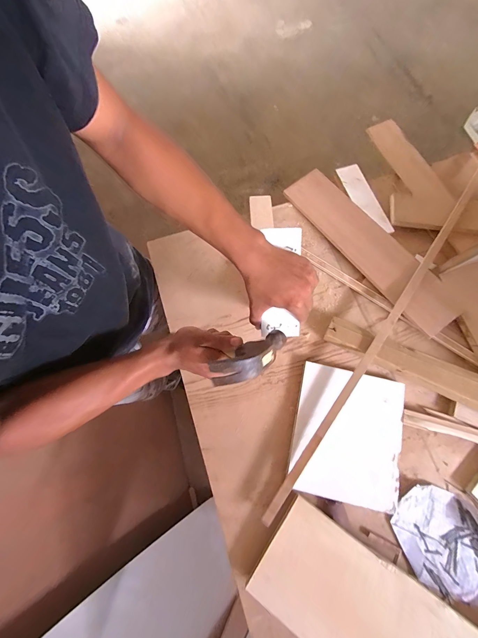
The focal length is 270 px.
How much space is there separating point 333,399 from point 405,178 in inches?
24.10

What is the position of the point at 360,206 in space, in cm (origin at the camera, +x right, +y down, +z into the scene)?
(30.1, -27.8, 66.3)

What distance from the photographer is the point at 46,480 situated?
3.098ft

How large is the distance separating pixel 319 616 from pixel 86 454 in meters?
0.984

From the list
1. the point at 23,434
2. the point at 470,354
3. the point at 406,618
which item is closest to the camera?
the point at 23,434

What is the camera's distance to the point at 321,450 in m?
0.512

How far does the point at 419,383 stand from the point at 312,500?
316 millimetres

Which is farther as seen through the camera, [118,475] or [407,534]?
[118,475]

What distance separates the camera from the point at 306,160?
5.775 ft

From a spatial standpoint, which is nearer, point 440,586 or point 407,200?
point 440,586

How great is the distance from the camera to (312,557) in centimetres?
45.6

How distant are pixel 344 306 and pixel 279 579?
51.7 centimetres

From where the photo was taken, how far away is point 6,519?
0.817m

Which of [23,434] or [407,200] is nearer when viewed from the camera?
[23,434]

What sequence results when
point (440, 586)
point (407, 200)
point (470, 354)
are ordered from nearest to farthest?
point (440, 586) < point (470, 354) < point (407, 200)

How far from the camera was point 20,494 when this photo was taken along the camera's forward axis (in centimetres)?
88.3

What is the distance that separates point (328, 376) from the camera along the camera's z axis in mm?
551

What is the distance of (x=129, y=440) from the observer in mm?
1194

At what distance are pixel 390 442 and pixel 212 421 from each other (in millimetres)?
347

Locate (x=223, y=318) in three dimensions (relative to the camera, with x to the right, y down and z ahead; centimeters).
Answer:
(-3.5, 0.0, 59.9)

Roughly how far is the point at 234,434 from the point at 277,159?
1.782 meters

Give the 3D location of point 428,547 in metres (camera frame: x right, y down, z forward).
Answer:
(0.341, 0.410, 0.483)

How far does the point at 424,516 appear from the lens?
19.51 inches
